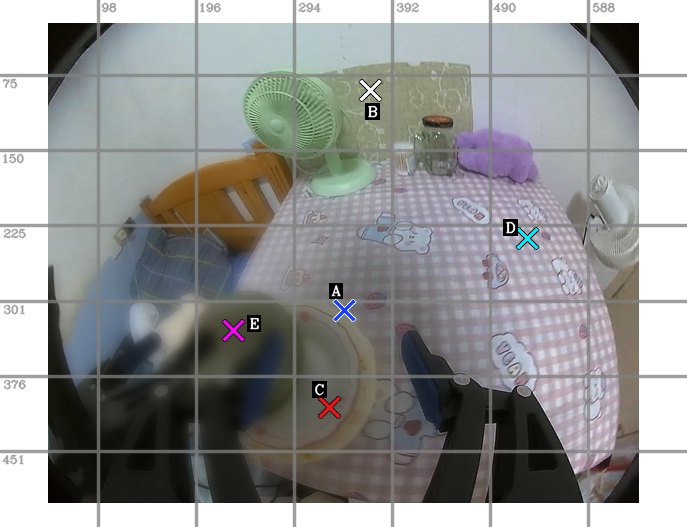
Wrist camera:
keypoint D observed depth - 12.3in
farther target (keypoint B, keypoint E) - Keypoint B
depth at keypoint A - 13.0in
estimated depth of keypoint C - 8.5in
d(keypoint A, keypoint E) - 6.7in
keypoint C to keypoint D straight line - 16.8in
